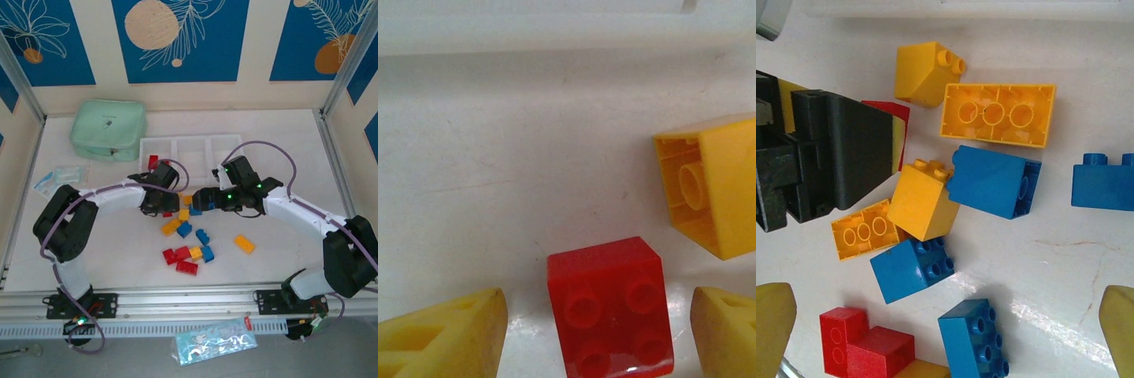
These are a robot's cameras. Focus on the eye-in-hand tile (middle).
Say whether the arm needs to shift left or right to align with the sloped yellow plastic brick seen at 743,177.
Right

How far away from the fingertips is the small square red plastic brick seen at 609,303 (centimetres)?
Approx. 1.2cm

